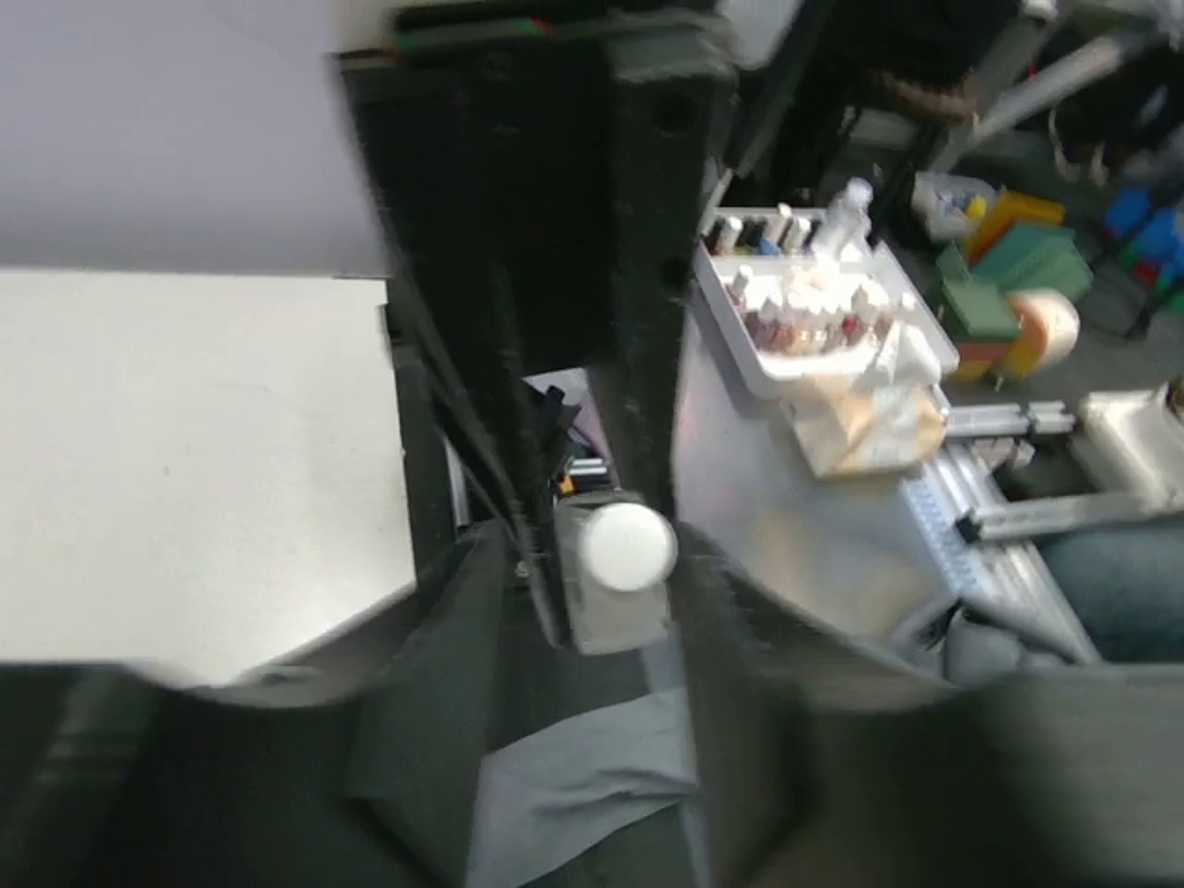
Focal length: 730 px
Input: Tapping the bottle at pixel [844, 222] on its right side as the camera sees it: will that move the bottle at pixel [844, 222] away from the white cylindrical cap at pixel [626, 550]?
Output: no
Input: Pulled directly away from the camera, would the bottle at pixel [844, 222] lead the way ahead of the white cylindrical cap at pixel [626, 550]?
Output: yes
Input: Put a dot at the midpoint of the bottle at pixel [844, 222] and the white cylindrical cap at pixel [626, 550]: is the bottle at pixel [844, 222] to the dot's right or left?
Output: right
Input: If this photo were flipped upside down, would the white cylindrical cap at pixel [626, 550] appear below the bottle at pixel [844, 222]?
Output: no
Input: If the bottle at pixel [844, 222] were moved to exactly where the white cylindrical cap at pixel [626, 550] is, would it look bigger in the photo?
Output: yes
